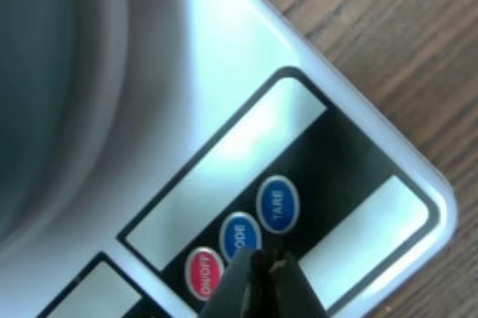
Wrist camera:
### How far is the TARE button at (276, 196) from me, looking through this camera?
The estimated depth of the TARE button at (276, 196) from the camera is 0.122 m.

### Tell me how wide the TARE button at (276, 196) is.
The TARE button at (276, 196) is roughly 0.011 m across.

